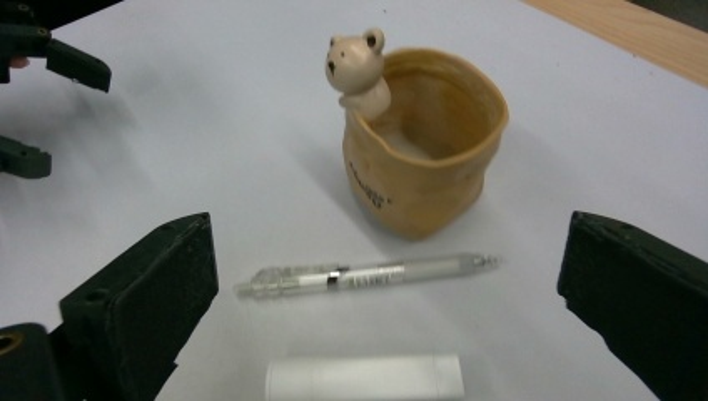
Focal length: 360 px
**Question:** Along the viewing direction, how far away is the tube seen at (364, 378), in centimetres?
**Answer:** It's about 16.3 centimetres away.

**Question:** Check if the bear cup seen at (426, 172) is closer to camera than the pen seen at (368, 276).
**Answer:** Yes.

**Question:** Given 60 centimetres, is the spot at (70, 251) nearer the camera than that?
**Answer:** Yes.

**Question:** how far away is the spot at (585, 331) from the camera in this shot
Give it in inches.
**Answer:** The depth is 7.2 inches.

